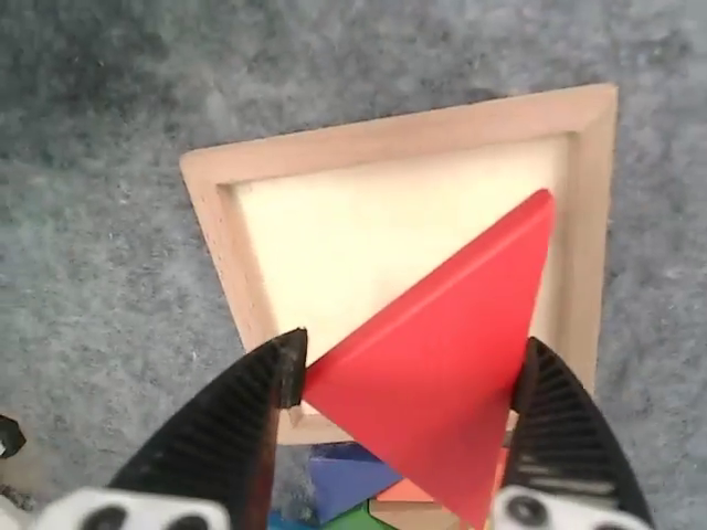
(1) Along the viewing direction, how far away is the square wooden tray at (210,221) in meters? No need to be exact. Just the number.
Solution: 0.17
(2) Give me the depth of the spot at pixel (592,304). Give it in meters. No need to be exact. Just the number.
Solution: 0.18
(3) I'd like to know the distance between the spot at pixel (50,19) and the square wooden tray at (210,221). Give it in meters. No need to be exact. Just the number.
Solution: 0.07
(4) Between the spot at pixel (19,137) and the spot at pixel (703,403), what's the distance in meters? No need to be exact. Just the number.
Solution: 0.27
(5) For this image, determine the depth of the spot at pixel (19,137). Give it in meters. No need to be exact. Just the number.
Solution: 0.15
